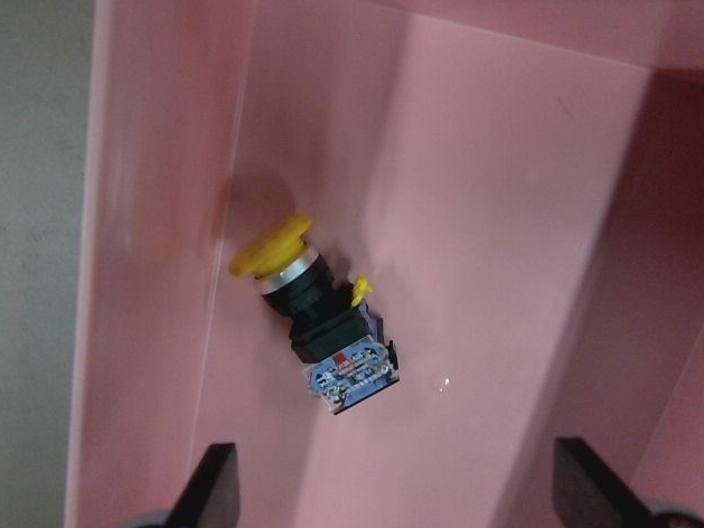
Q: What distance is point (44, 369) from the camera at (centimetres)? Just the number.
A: 25.3
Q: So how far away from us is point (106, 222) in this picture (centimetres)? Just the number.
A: 13.1
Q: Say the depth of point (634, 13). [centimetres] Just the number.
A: 15.3
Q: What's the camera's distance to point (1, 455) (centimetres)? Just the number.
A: 26.8
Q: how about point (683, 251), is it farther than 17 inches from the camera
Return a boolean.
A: false
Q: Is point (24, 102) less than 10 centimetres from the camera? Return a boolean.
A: false
